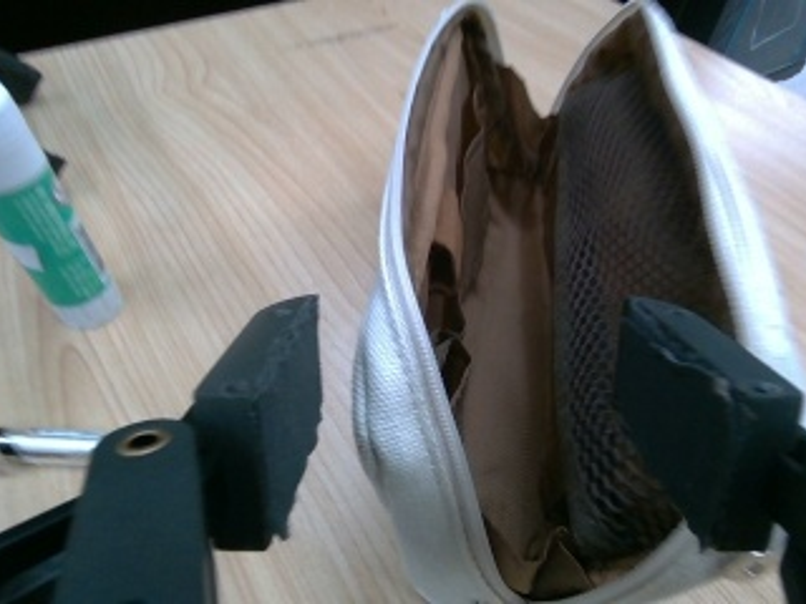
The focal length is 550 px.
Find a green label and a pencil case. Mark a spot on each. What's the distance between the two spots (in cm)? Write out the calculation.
Green label: pixel (31, 215), depth ≈ 18.1 cm
Pencil case: pixel (575, 207), depth ≈ 20.0 cm
Offset across the image ≈ 18.6 cm
Depth offset = 20.0 - 18.1 = 1.9 cm
Distance = sqrt(offset across the image^2 + depth offset^2) = sqrt(18.6^2 + 1.9^2) = 18.7 cm
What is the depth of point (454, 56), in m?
0.181
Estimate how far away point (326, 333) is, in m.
0.229
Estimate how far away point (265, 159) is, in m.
0.303
